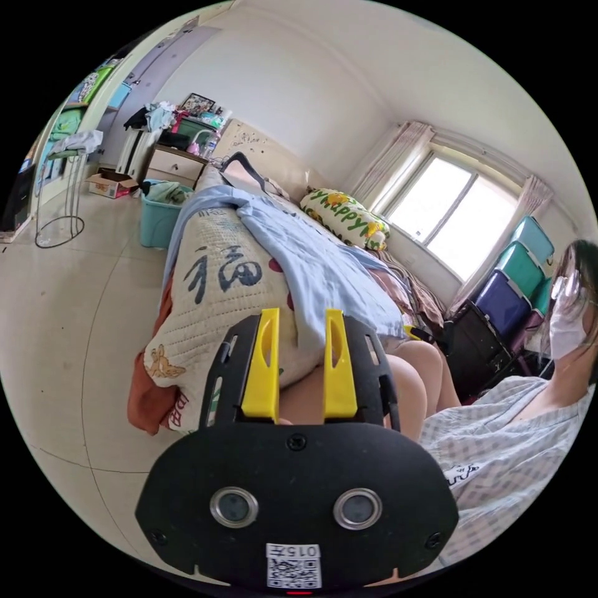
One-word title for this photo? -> Bedroom
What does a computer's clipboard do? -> It temporarily holds copied or cut data so it can be pasted elsewhere.
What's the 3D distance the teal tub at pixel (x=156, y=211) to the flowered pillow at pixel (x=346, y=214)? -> 168.6 cm
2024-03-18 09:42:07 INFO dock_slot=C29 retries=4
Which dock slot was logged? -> The logged dock slot is C29.
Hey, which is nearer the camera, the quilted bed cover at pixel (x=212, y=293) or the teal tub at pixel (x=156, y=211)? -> The quilted bed cover
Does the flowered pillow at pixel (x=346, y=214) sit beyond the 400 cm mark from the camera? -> No
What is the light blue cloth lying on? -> The light blue cloth is lying on the bed.
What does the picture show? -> A fisheye view of a bedroom with a covered bed, a bright window, stacked storage boxes and a person in a face mask, with a black and yellow gripper in front.
